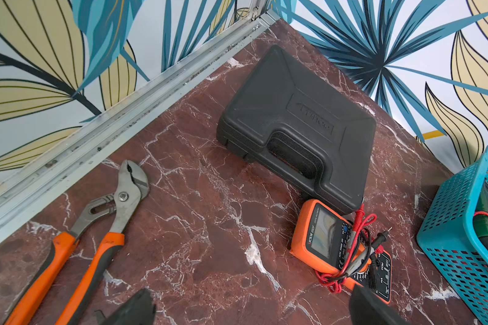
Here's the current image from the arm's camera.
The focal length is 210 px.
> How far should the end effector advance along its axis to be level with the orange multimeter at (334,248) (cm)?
14.8 cm
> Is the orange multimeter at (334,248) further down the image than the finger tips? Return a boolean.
False
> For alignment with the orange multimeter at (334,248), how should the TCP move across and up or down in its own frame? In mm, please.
Right by 111 mm / down by 116 mm
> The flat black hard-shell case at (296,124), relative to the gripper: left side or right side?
Right
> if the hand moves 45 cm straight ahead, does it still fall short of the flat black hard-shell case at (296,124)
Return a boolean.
False
